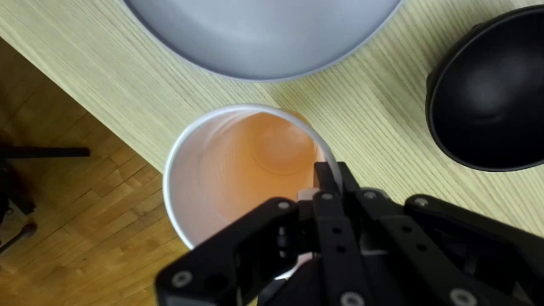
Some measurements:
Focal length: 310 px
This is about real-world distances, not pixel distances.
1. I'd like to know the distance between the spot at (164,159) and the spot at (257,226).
Approximately 275 millimetres
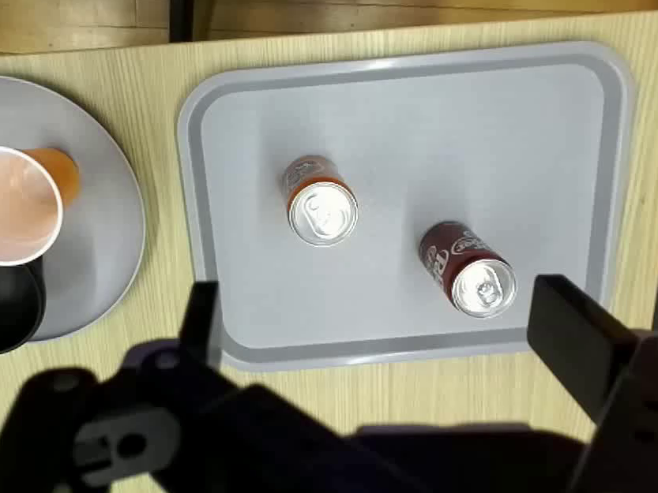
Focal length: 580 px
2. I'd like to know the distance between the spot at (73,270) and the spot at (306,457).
Approximately 532 millimetres
